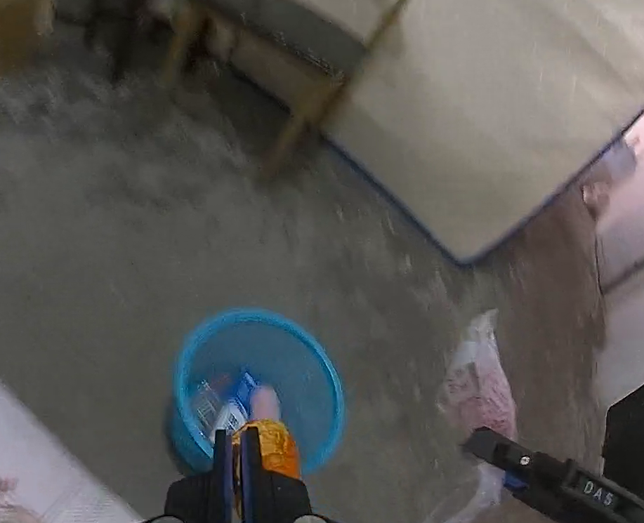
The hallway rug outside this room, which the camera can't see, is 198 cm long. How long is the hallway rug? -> The hallway rug is 198 cm long.
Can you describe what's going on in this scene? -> Two black robotic grippers are working above a grey floor in a slightly blurry indoor view. One is at a round blue bin with packaging in it, while the other is beside a clear plastic bag with something pinkish in it. A large beige panel with a dark blue edge and some wooden legs are in the background.
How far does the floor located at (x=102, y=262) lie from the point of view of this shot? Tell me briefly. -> 78.1 cm or so.
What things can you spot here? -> Blue bin, orange wrapper, other packaging, plastic bag, two black grippers, beige panel, wooden legs, grey floor
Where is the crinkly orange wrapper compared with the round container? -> The orange wrapper is in the blue bin, held by the black gripper over its near side.
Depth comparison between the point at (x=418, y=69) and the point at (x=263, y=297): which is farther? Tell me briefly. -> The farther one is the point at (x=418, y=69).
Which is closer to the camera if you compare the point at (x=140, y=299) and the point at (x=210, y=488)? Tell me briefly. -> The point at (x=210, y=488) is in front.
